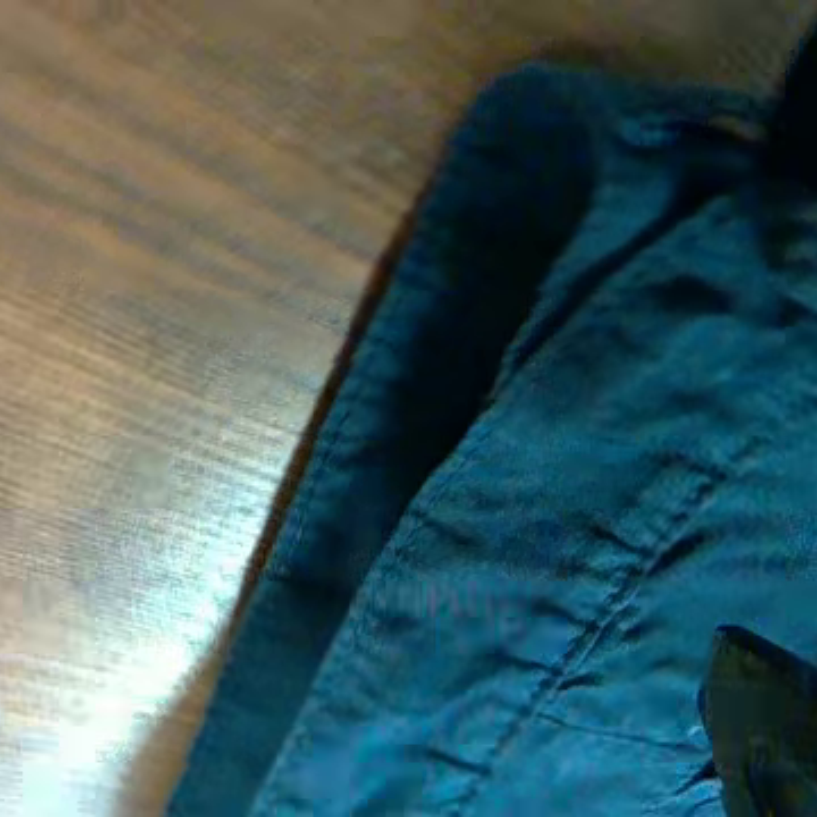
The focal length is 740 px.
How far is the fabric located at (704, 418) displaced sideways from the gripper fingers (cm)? right by 6.3
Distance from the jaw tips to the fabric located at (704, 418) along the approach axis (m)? 0.046
